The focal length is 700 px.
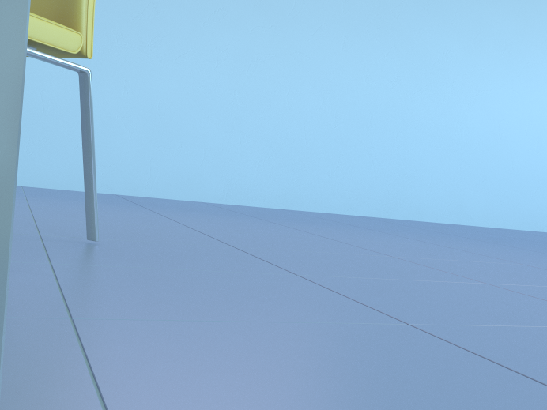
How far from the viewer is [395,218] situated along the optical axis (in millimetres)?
3586

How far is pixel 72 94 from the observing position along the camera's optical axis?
121 inches

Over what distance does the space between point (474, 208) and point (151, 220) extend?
2.25m

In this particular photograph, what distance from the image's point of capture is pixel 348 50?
3441mm

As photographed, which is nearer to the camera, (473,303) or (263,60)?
(473,303)

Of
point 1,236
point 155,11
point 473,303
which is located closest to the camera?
point 1,236

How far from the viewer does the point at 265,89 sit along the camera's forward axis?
10.9 ft

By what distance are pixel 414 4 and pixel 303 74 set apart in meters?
0.70

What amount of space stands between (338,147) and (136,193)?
1.01 meters

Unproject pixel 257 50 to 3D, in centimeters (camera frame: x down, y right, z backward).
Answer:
(-72, -7, -331)

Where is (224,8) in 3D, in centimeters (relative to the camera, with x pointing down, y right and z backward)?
(-90, -22, -325)

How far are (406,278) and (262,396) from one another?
790 millimetres

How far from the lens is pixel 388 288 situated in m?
1.11

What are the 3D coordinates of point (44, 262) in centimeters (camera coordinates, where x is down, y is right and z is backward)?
(8, -33, -103)

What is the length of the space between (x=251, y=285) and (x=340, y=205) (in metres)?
2.51

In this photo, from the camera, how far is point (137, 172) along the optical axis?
10.4ft

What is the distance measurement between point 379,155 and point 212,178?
2.83 ft

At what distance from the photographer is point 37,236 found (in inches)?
52.4

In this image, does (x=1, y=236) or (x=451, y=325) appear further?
(x=451, y=325)

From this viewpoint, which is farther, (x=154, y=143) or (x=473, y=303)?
(x=154, y=143)

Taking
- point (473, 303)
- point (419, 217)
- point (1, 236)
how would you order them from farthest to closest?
point (419, 217)
point (473, 303)
point (1, 236)

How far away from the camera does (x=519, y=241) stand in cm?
276

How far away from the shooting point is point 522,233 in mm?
3462
